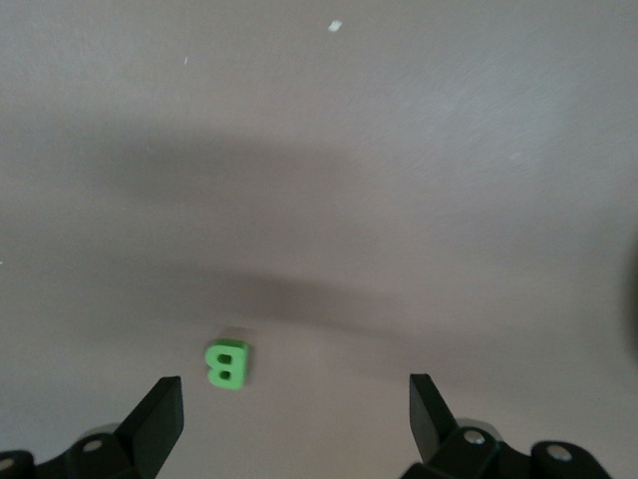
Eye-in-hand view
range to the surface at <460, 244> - 9 inches
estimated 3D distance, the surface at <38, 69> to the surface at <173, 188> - 4 inches
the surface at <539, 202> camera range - 9 inches
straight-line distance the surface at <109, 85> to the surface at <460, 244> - 9 inches
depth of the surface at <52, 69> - 8 inches
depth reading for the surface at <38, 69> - 8 inches
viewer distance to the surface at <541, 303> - 9 inches
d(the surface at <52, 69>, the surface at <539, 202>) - 11 inches
